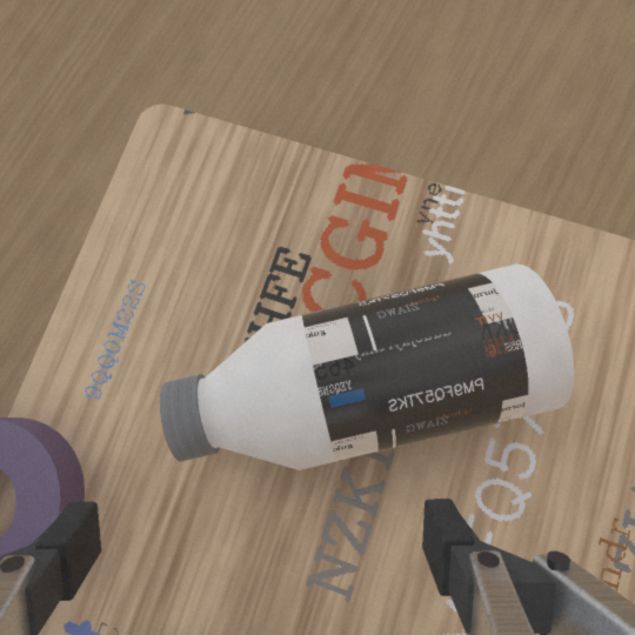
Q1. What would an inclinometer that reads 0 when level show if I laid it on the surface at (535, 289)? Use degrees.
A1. 29°

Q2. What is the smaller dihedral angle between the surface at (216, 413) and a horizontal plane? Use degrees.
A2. 29°

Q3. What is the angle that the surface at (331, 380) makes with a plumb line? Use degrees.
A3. 90°

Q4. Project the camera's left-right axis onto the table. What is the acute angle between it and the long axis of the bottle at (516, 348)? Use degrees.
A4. 13°

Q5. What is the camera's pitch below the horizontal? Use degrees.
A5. 79°

